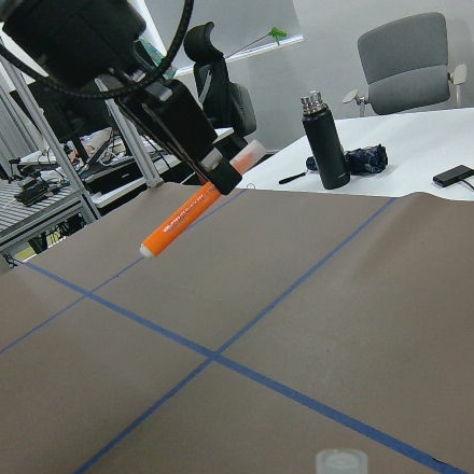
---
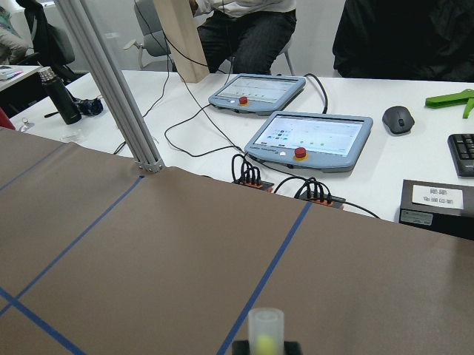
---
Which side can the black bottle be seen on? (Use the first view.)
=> Right
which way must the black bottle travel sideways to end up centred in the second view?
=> Right
